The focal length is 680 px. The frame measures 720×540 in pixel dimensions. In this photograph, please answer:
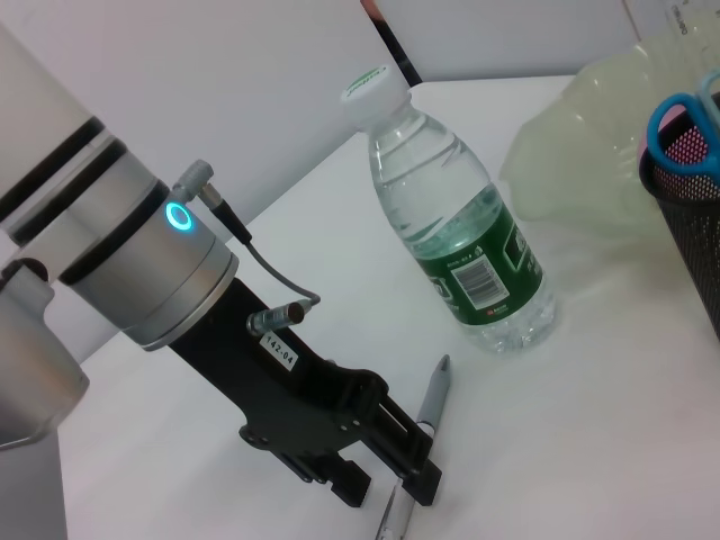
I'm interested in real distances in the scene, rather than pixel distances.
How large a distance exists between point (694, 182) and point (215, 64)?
654 millimetres

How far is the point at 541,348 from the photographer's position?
39.5 cm

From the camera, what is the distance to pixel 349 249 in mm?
641

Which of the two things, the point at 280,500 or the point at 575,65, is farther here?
the point at 575,65

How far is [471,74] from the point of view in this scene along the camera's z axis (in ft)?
2.696

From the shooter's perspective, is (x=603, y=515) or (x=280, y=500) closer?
(x=603, y=515)

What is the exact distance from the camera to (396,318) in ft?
1.651

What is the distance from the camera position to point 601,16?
583 mm

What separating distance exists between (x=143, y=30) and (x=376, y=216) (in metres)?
0.358

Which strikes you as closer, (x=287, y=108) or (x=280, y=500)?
(x=280, y=500)

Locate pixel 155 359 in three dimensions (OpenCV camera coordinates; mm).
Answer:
(-215, 89, 694)

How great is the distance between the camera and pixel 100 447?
2.004 ft

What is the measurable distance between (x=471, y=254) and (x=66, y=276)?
0.197 metres

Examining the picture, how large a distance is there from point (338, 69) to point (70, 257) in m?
0.685

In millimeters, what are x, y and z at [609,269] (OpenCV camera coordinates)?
(146, -1, 414)

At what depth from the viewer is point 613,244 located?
1.411 ft

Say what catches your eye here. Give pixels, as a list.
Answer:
- upright clear water bottle [456, 219]
- slim silver pen [426, 420]

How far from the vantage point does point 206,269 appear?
28.8 cm
